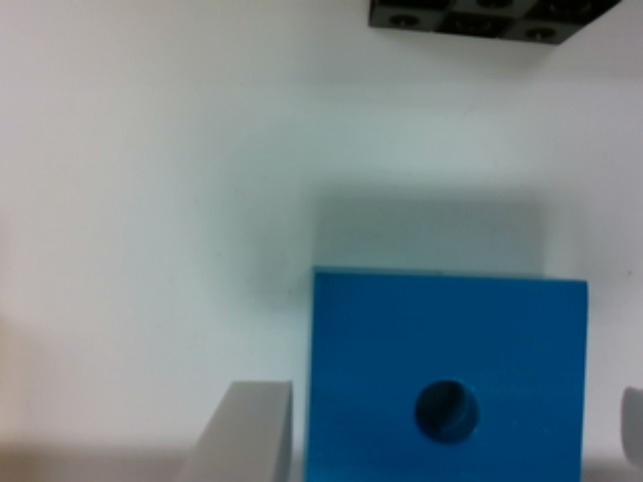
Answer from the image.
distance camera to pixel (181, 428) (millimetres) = 184
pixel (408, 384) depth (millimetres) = 156
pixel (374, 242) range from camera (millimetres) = 185
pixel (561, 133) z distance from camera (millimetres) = 186
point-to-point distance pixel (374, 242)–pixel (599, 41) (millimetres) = 90
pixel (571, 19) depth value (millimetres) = 163
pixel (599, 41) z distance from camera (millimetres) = 186
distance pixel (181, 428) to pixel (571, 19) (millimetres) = 158
